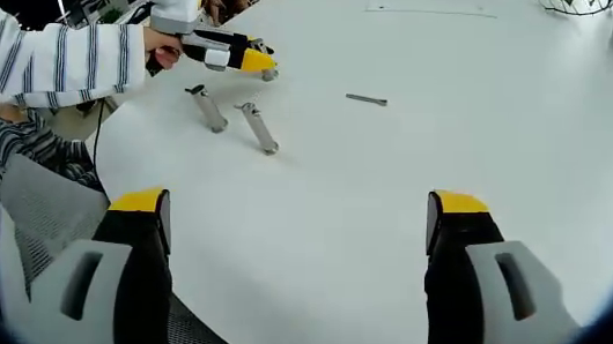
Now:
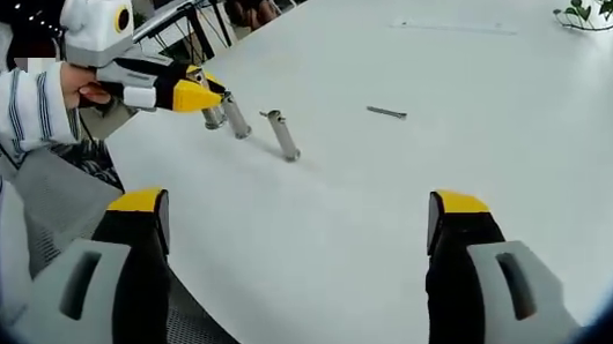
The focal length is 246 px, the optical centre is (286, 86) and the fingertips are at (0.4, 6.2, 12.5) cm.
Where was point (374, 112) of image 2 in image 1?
[354, 100]
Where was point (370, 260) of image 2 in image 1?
[361, 258]
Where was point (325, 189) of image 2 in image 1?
[307, 184]
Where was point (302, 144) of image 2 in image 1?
[278, 138]
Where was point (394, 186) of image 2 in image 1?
[379, 179]
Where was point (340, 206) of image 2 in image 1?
[324, 201]
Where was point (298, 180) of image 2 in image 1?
[281, 175]
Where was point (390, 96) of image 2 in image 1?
[369, 82]
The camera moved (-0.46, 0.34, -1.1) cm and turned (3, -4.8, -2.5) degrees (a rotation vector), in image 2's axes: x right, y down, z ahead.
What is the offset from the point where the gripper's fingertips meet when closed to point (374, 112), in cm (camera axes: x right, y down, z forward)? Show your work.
Match in image 1: (354, 100)
Lens distortion: small
With the camera's turn undone = (354, 100) rotated by (-3, 4.8, 2.5) degrees = (376, 117)
Parallax in y = 117 - 112 = 5 px, too small to triangulate
Depth ≈ 28.6 cm
Right of the camera ≈ 10.7 cm
Down from the camera ≈ 3.2 cm
From the fingertips = (right, down, depth) - fingertips = (10.7, 3.2, 28.6) - (0.4, 6.2, 12.5) = (10.3, -3.0, 16.1) cm
Between the fingers? no
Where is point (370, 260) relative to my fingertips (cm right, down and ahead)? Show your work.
Match in image 1: (361, 258)
Lens distortion: too large to triangulate
Depth ≈ 14.2 cm
Right of the camera ≈ 6.3 cm
Down from the camera ≈ 13.1 cm
From the fingertips = (right, down, depth) - fingertips = (6.3, 13.1, 14.2) - (0.4, 6.2, 12.5) = (5.9, 6.9, 1.7) cm
Between the fingers? no
